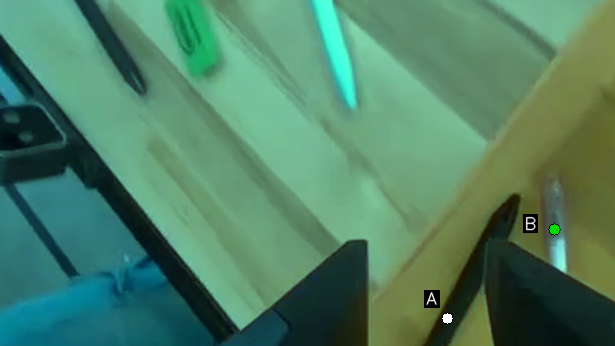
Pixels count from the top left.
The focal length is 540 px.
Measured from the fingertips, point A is 5.3in away.
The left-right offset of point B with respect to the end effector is 2.1in to the right.
